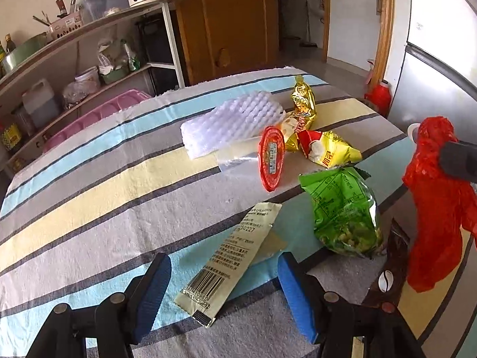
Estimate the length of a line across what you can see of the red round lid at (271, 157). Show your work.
Actual size ≈ 4.6 cm
Endpoints: (271, 126), (271, 191)
Apparent size = 191 − 126 = 65 px
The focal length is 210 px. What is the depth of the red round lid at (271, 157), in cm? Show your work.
Depth = focal length × actual size / apparent size = 210 × 4.6 / 65 = 14.9 cm
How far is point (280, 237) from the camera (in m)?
0.131
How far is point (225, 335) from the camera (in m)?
0.098
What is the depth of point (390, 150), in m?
0.173
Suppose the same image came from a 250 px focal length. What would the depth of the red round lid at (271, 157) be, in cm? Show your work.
Depth = focal length × actual size / apparent size = 250 × 4.6 / 65 = 17.7 cm
